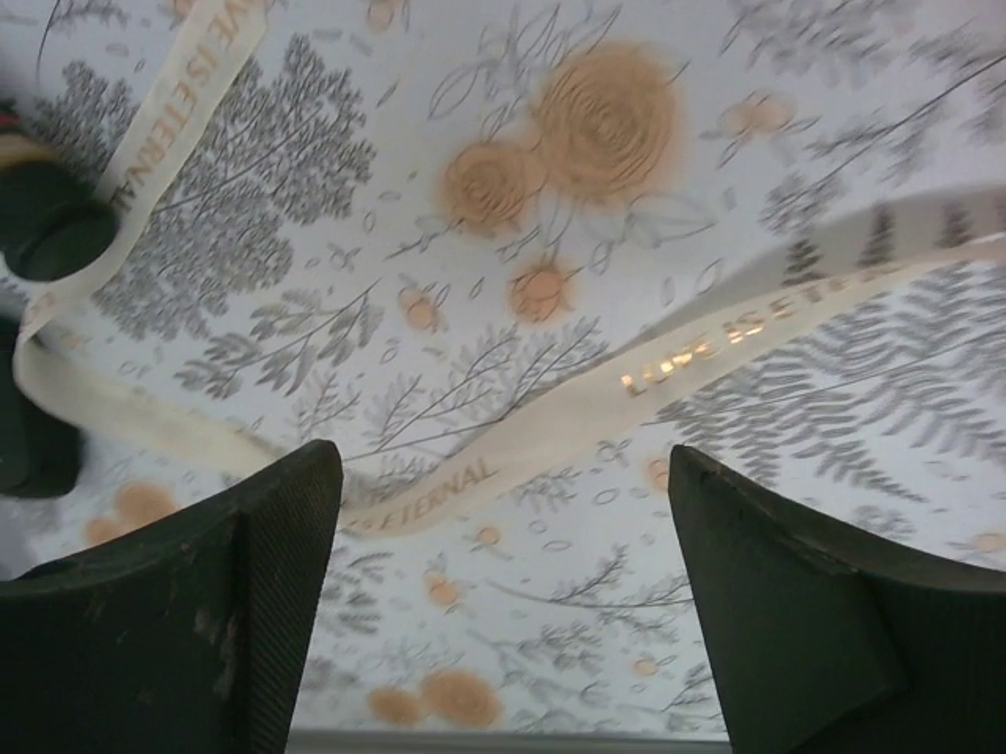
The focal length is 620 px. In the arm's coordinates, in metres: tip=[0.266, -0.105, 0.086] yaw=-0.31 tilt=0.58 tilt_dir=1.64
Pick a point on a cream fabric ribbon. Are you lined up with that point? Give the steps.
Cream fabric ribbon: at (599, 404)
Spot straight below the gripper: (557, 360)
Error right in the picture ≈ 0.016 m
Error up in the picture ≈ -0.016 m
Picture right, in the arm's axes = (cos(yaw), sin(yaw)) = (cos(-0.31), sin(-0.31)) = (0.952, -0.305)
Picture up, in the arm's axes = (-sin(yaw), cos(yaw)) = (0.305, 0.952)
Move = error right · picture right + error up · picture up = 0.016 · (0.952, -0.305) + (-0.016) · (0.305, 0.952) = (0.010, -0.020) m
Goal = tip + move = (0.266, -0.105) + (0.010, -0.020) = (0.276, -0.125) m
Distance to move = √(0.010² + (-0.020)²) = 0.022 m
Lined up (within 0.02 m)? 0.022 ≥ 0.02, so no
